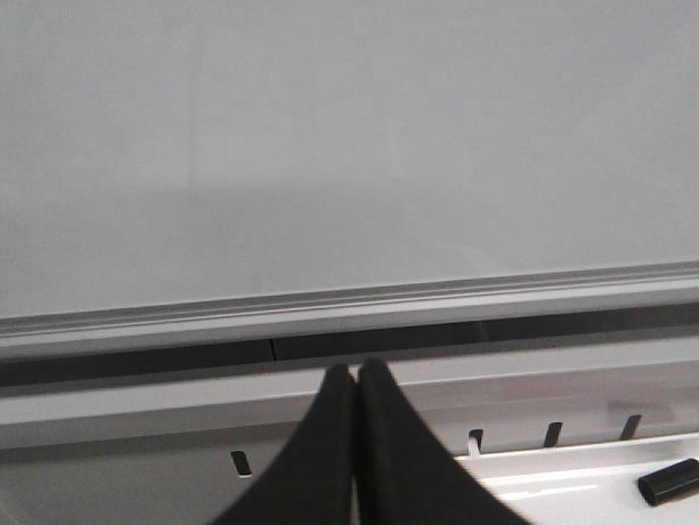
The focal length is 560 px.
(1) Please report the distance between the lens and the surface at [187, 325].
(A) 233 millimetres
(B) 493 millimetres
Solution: (A) 233 millimetres
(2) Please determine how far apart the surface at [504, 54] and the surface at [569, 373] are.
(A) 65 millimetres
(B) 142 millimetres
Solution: (B) 142 millimetres
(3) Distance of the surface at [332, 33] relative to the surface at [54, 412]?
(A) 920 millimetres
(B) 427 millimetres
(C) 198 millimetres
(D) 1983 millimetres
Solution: (C) 198 millimetres
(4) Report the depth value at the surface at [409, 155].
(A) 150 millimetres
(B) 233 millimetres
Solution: (B) 233 millimetres
